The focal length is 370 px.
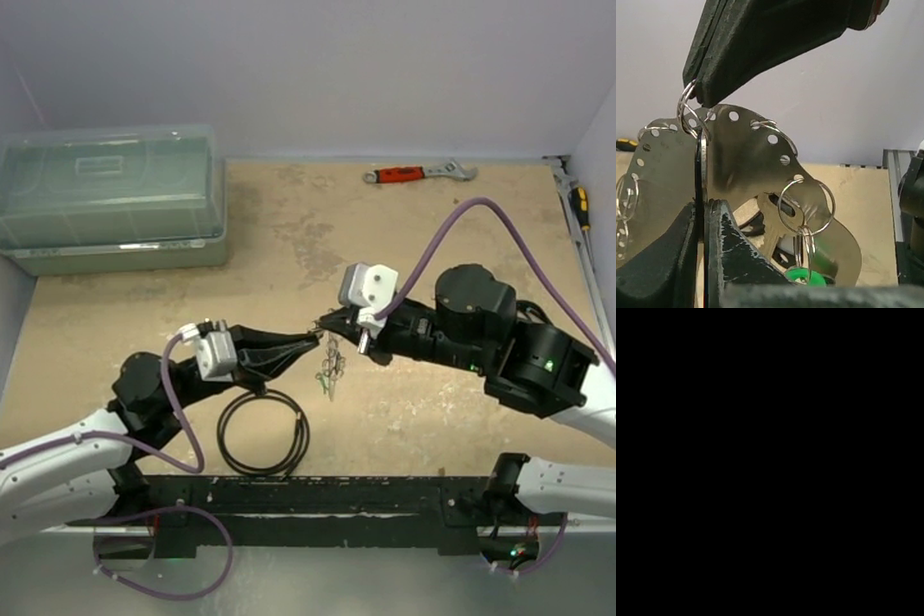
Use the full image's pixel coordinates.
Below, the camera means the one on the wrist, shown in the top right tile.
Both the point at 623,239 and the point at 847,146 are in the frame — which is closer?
the point at 623,239

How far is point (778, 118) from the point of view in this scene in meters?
0.79

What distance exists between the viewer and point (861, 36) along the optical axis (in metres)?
0.67

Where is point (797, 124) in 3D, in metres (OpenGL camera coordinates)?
(0.054, 0.062, -0.783)

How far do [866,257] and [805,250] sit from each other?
1.302 ft

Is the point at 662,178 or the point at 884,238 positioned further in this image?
the point at 884,238

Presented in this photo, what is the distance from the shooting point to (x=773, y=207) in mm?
161

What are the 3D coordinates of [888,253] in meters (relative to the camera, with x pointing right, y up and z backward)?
(0.161, -0.137, -0.534)

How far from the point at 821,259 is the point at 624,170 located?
70.5 cm

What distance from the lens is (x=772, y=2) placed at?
13.1cm

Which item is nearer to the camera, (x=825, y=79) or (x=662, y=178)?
(x=662, y=178)

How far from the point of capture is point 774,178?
15.7 centimetres

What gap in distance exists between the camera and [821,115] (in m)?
0.76

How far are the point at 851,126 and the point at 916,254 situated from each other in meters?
0.33

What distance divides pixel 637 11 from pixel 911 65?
1.784ft

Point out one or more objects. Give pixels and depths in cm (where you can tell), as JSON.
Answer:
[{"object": "silvery key", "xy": [777, 224], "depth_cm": 16.2}, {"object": "keyring", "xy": [703, 168]}]

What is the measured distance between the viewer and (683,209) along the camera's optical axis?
13.5 centimetres

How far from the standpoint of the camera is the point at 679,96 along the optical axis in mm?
813
